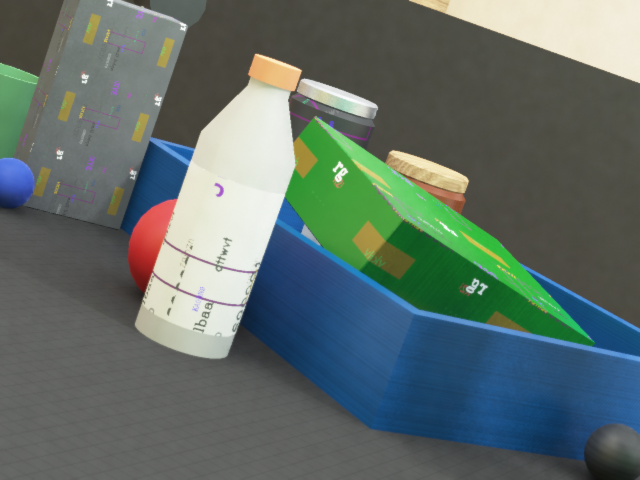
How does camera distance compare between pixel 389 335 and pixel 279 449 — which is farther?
pixel 389 335

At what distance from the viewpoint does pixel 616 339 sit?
112.0cm

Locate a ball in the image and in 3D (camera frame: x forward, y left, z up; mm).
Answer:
(15, 183), at (1087, 225, 42)

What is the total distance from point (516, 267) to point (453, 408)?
0.27m

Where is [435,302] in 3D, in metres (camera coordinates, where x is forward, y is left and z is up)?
(1.015, -0.080, -0.043)

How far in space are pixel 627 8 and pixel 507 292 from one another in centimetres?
385.1

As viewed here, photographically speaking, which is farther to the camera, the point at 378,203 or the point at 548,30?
the point at 548,30

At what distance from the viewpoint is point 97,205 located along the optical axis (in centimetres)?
115.9

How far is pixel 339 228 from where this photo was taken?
1.01 m

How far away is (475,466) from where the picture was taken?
88.0cm

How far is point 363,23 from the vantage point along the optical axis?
1816 millimetres

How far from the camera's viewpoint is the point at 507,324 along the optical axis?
41.47 inches

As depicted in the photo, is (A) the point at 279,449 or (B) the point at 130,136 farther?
(B) the point at 130,136

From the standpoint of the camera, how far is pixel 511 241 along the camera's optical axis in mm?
1732

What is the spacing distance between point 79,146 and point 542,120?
0.73m

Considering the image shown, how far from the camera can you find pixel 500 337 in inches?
35.76

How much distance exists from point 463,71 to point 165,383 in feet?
3.32

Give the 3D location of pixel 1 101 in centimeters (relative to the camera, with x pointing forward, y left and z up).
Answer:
(122.5, 26.5, 11.5)
